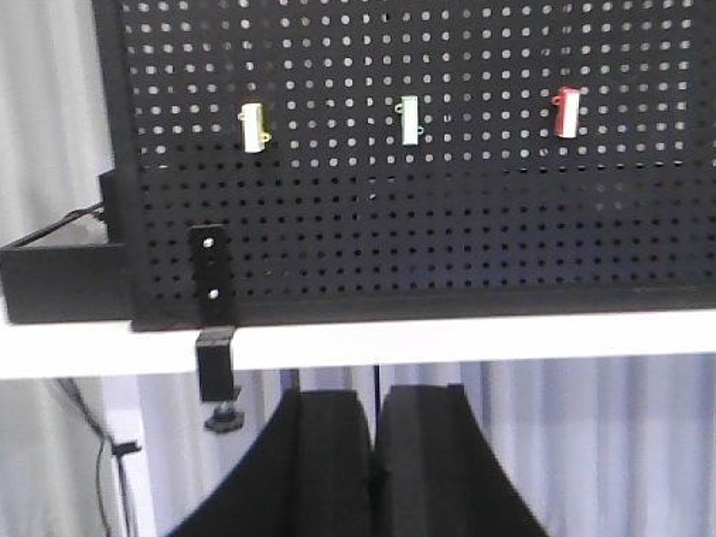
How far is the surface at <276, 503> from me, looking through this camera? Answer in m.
Roughly 0.087 m from the viewpoint.
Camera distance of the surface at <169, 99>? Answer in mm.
572 mm.
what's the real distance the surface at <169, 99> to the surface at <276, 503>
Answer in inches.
About 21.0 in apart.
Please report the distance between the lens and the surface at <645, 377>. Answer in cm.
Around 138.1 cm.
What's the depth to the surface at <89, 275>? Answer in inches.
It's about 25.2 in away.
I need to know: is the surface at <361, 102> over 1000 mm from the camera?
no
